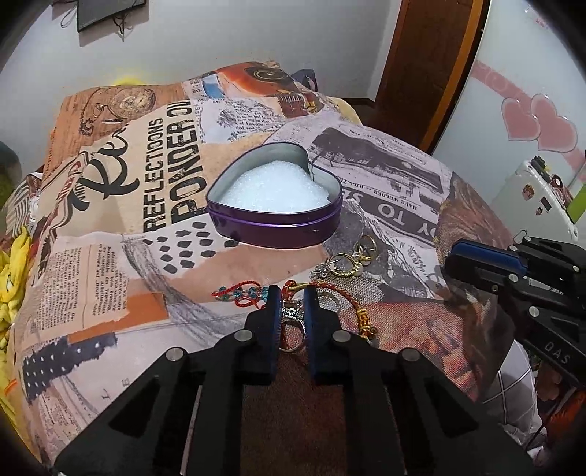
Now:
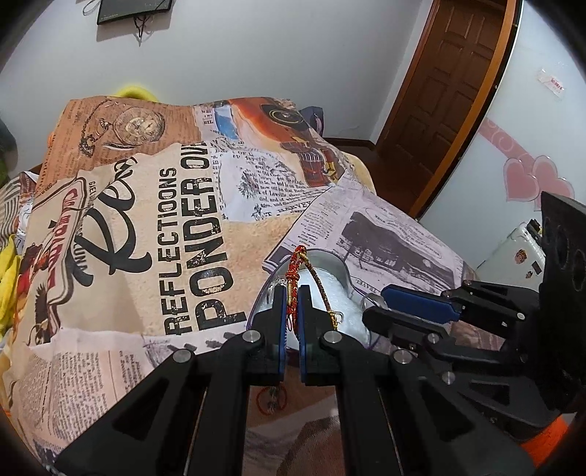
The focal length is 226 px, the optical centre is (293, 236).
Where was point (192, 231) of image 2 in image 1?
[175, 157]
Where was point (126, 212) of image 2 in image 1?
[121, 156]
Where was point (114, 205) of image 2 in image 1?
[111, 153]
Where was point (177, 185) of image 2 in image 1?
[164, 129]
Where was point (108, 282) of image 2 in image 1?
[101, 204]
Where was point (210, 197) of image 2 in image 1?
[191, 131]
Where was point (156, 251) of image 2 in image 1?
[144, 176]
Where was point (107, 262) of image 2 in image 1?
[102, 191]
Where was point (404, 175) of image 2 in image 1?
[406, 127]
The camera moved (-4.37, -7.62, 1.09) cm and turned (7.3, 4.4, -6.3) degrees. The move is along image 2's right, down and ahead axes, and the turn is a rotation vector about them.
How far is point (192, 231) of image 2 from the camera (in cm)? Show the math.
In image 1: (175, 157)
Lens distortion: too large to triangulate
Depth ≈ 22.2 cm
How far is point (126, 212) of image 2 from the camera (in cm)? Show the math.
In image 1: (121, 156)
Lens distortion: too large to triangulate
Depth ≈ 20.3 cm
